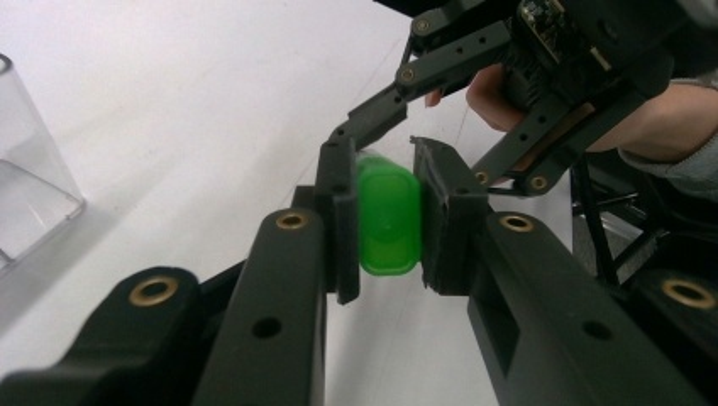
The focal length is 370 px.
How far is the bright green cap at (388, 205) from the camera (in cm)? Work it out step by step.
Actual size ≈ 3.1 cm
Endpoints: (388, 160), (390, 274)
Size in the image = √((390 − 388)² + (274 − 160)²) = 114 px
Distance from the camera = focal length × actual size / size in the image = 370 × 3.1 / 114 = 10.1 cm
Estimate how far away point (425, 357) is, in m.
0.195
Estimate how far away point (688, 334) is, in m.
0.056
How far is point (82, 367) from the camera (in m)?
0.044
